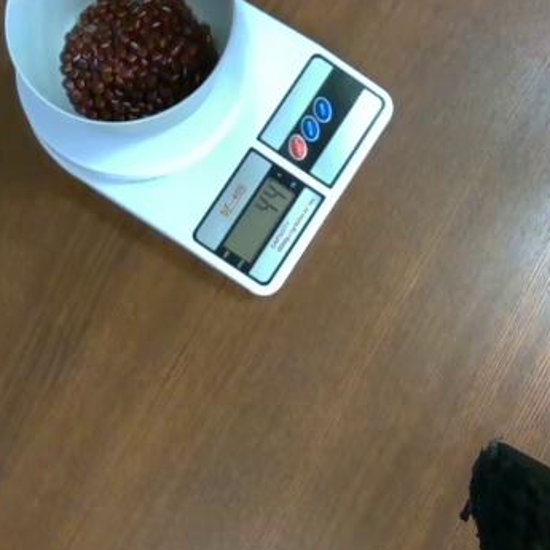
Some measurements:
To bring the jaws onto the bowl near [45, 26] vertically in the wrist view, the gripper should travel 7.6 cm up.
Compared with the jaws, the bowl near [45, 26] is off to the left.
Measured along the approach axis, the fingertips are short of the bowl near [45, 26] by 25.3 cm.
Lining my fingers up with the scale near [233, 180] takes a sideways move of 0.4 cm to the left.
